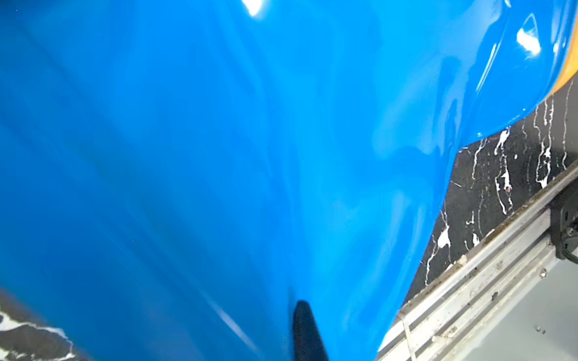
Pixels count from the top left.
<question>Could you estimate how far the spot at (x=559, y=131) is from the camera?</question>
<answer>Around 31.2 cm</answer>
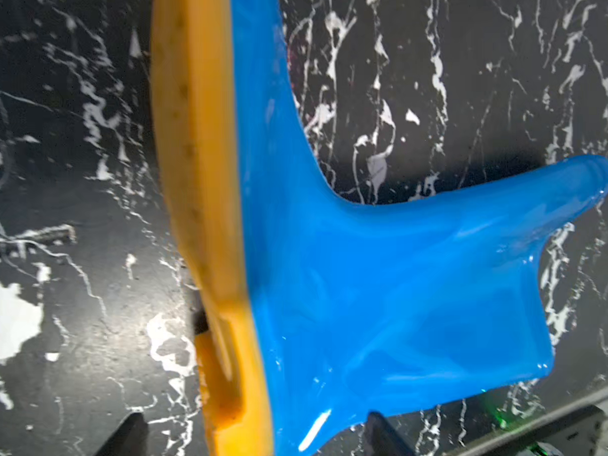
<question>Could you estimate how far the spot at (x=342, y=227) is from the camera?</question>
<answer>Around 19.7 cm</answer>
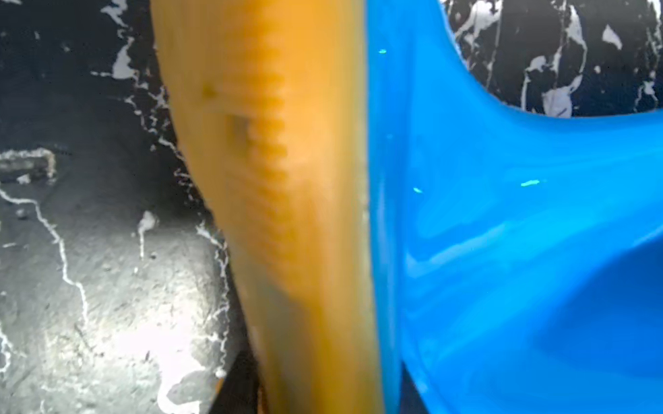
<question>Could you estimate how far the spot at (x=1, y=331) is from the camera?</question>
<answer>Around 13.5 cm</answer>
